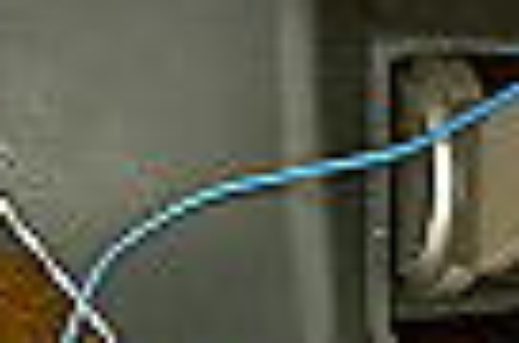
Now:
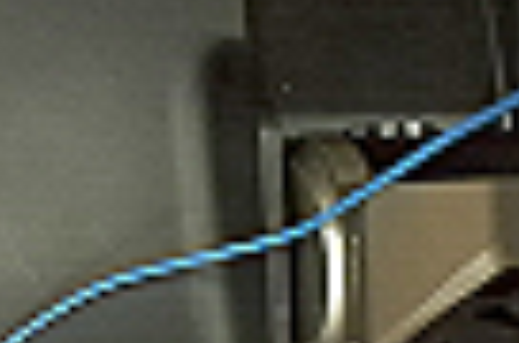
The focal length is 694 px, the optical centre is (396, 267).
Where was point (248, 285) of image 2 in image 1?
[348, 202]
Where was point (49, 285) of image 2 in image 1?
[160, 190]
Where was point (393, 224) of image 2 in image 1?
[513, 141]
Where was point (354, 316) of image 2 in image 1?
[460, 236]
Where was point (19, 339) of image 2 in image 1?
[130, 240]
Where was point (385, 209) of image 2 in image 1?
[505, 126]
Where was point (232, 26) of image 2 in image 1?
out of view
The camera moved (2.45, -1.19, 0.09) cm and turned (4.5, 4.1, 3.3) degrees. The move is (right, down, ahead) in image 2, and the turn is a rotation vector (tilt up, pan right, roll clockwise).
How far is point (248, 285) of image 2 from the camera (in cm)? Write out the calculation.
Match in image 1: (348, 202)
Lens distortion: small
Without the rotation = (348, 202) rotated by (-4.5, -4.1, -3.3) degrees = (296, 261)
Parallax in x = 296 - 248 = 48 px
Pixels from centre = 296 - 396 = -100 px
Depth = (focal length * move right - pixels from centre * move ahead) / parallax = (694 * 2.45 - (-100) * 0.09) / 48 = (1700.3 - (-9)) / 48 = 1709.3 / 48 = 35.6 cm
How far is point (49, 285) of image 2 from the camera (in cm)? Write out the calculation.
Match in image 1: (160, 190)
Lens distortion: small
Without the rotation = (160, 190) rotated by (-4.5, -4.1, -3.3) degrees = (102, 259)
Parallax in x = 102 - 49 = 53 px
Pixels from centre = 102 - 396 = -294 px
Depth = (focal length * move right - pixels from centre * move ahead) / parallax = (694 * 2.45 - (-294) * 0.09) / 53 = (1700.3 - (-26.46)) / 53 = 1726.76 / 53 = 32.6 cm
